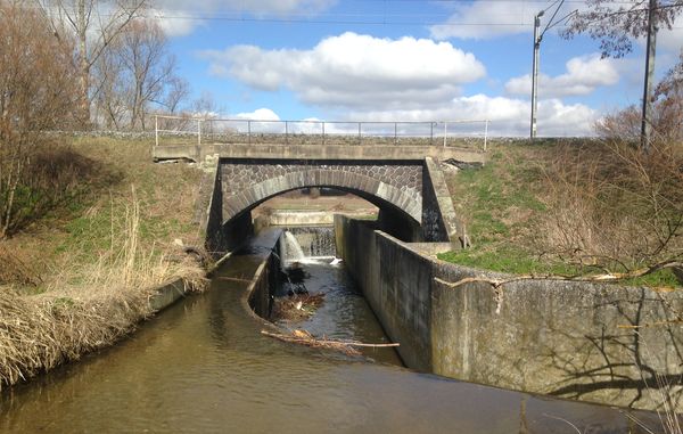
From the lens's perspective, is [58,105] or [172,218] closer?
[58,105]

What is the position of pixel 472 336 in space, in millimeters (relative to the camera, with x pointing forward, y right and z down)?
(7559, 2031, 1846)

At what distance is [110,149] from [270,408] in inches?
641

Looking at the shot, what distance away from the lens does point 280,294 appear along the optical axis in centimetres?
1905

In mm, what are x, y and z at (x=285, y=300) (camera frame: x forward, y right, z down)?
(17266, -1988, 2932)

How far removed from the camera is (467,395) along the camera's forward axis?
5.86 m

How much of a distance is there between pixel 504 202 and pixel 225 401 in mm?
12447

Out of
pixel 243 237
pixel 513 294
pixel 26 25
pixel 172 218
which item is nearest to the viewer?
pixel 513 294

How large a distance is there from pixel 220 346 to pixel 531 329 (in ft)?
15.4

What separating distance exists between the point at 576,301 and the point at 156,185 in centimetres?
1472

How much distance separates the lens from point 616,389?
6391 millimetres

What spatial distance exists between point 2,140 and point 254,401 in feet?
37.0

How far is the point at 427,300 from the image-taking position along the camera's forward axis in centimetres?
909

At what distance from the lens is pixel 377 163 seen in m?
17.4

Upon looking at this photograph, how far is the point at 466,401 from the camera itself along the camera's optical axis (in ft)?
18.6

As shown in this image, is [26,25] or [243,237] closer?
[26,25]

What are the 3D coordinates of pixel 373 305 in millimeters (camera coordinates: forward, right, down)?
(16234, 1076, 2946)

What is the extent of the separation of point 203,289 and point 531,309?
25.8 feet

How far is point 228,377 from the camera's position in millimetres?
6410

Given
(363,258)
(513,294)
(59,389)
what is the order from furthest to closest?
(363,258) → (513,294) → (59,389)

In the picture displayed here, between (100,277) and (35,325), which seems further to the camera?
(100,277)

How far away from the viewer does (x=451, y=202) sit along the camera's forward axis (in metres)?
15.8

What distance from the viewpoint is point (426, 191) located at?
17125 millimetres
